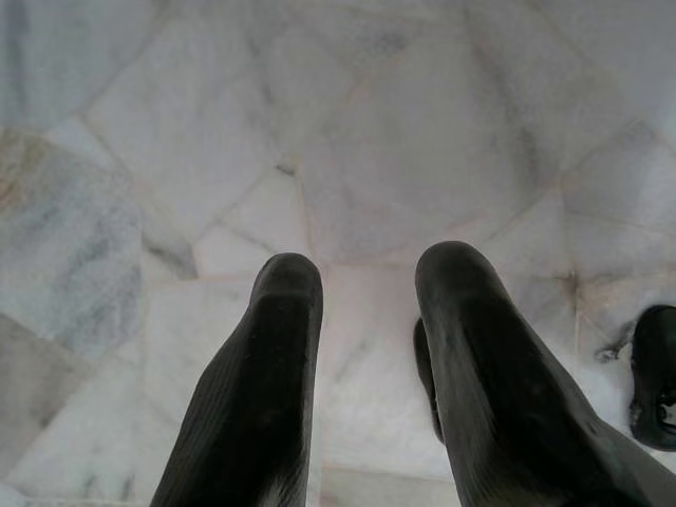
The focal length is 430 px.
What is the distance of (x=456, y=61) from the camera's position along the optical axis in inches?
25.29

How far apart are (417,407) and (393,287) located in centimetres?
18.3

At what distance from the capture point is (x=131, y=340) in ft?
2.348

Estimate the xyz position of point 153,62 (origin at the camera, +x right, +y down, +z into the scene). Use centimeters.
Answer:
(-32.0, -32.2, 72.4)

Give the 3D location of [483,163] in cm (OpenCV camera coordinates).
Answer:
(20.9, -13.2, 63.6)

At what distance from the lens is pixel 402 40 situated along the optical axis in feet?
2.144

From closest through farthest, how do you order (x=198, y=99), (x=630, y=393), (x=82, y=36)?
(x=630, y=393)
(x=198, y=99)
(x=82, y=36)

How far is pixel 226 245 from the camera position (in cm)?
69.2

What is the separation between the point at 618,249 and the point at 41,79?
1.012 metres

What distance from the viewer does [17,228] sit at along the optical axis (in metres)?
0.752

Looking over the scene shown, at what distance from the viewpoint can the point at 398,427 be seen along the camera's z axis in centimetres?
65.0

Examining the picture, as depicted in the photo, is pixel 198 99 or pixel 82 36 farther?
pixel 82 36

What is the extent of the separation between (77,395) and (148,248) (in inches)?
11.22

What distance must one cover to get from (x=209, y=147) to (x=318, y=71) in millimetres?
213

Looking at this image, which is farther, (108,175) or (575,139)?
(108,175)

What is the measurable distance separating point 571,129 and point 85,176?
0.785m

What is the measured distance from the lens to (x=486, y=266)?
0.332 ft

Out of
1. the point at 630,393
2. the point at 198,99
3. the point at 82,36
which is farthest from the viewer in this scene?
the point at 82,36

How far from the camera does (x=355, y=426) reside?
0.659 metres

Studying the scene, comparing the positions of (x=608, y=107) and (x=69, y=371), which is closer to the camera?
(x=608, y=107)

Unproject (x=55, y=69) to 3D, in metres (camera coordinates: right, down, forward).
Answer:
(-0.526, -0.336, 0.782)

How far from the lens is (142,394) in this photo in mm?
713

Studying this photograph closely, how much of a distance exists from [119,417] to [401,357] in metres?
0.486
